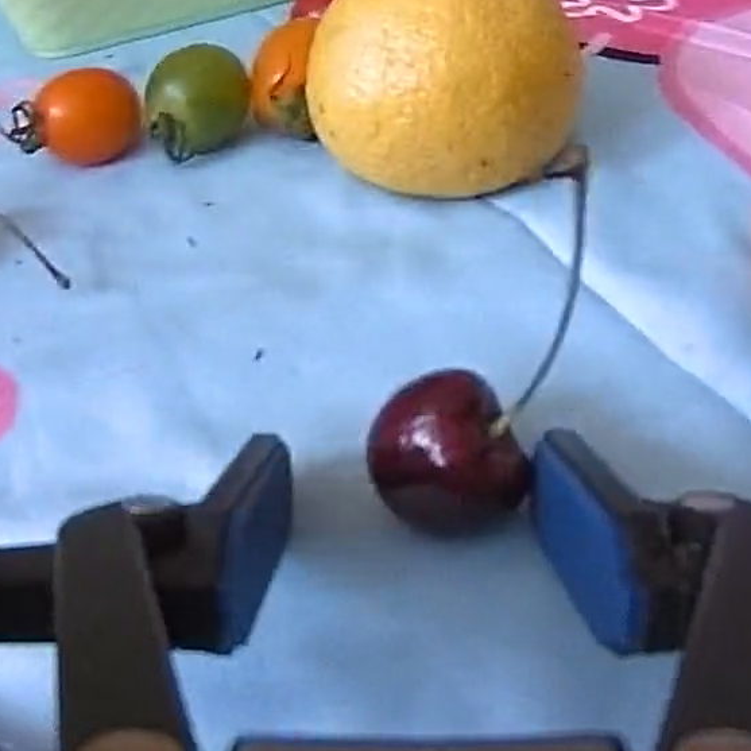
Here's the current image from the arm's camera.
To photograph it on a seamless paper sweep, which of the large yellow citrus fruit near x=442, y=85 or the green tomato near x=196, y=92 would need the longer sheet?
The large yellow citrus fruit.
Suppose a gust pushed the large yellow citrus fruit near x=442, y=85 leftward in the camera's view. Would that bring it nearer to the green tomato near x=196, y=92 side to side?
Yes.
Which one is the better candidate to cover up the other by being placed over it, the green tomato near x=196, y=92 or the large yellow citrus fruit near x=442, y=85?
The large yellow citrus fruit.
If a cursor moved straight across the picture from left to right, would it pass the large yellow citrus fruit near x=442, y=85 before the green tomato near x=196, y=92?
No.
